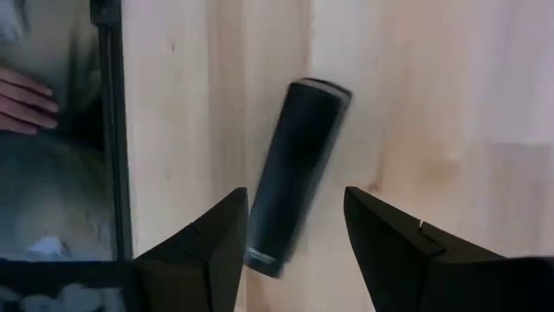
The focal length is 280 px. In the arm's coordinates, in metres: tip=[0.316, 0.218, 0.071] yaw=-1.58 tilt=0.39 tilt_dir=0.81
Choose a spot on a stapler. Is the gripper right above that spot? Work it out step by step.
Stapler: at (298, 177)
Where the gripper would land: (325, 174)
Gap right in the image ≈ -0.016 m
Gap up in the image ≈ -0.002 m
Image right, in the arm's axes = (cos(yaw), sin(yaw)) = (cos(-1.58), sin(-1.58)) = (-0.009, -1.000)
Image up, in the arm's axes = (-sin(yaw), cos(yaw)) = (1.000, -0.009)
Move = gap right · image right + gap up · image up = -0.016 · (-0.009, -1.000) + (-0.002) · (1.000, -0.009) = (-0.002, 0.016) m
Target = tip + move = (0.316, 0.218) + (-0.002, 0.016) = (0.314, 0.234) m
Distance to move = √((-0.002)² + 0.016²) = 0.016 m
Lined up (within 0.02 m)? 0.016 < 0.02, so yes
